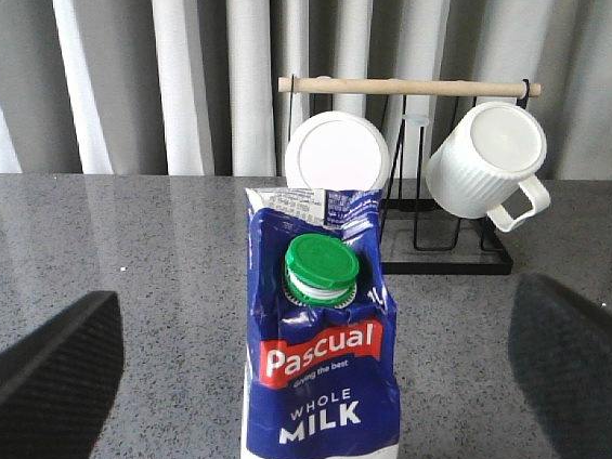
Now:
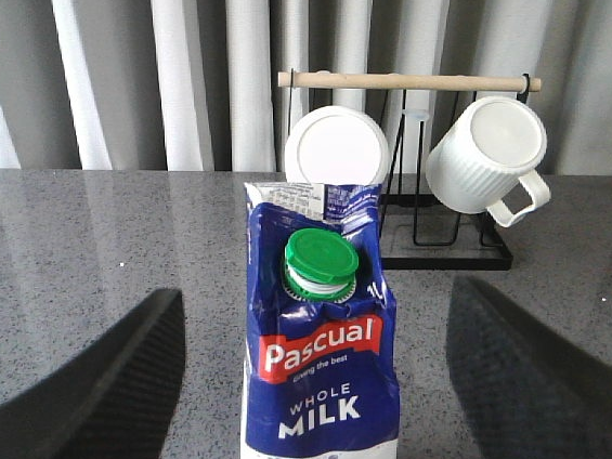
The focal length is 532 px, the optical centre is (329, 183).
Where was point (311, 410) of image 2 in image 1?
[311, 415]
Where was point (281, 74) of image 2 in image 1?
[281, 79]
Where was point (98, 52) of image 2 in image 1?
[99, 57]
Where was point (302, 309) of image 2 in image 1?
[303, 314]
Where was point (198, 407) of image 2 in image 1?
[199, 412]
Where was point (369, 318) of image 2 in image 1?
[370, 324]
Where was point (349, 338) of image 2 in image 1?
[349, 343]
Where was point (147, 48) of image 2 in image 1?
[149, 53]
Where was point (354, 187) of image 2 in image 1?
[355, 193]
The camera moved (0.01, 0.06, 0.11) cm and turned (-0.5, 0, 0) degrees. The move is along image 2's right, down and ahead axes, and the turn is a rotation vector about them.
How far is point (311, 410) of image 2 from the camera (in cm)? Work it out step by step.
In image 1: (311, 415)
Lens distortion: small
With the camera's turn undone = (311, 415) rotated by (0.5, 0, 0) degrees = (311, 409)
Disparity in y = 409 − 410 = -1 px, too small to triangulate
Depth by eye ≈ 22.1 cm
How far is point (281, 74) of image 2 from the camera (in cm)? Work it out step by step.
In image 1: (281, 79)
Lens distortion: small
With the camera's turn undone = (281, 79) rotated by (0.5, 0, 0) degrees = (281, 74)
Disparity in x = 281 − 281 = 0 px, too small to triangulate
Depth by eye ≈ 48.7 cm
